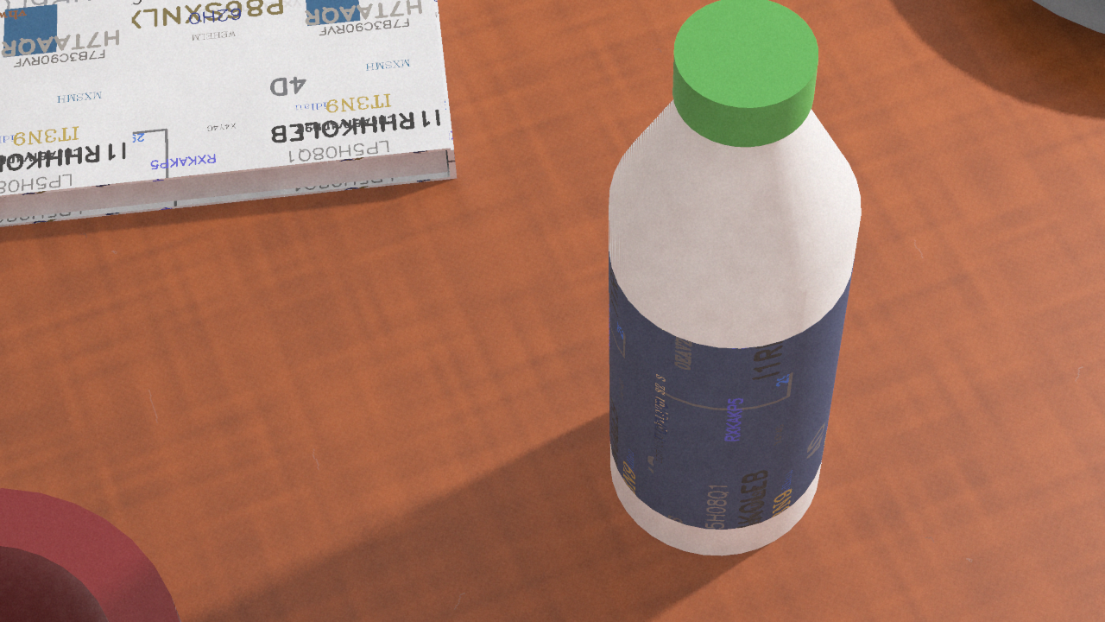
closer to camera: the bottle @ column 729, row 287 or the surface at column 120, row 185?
The bottle @ column 729, row 287
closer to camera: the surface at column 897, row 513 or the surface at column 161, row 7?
The surface at column 897, row 513
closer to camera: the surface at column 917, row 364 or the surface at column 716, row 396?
The surface at column 716, row 396
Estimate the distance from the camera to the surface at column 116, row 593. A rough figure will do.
0.52m
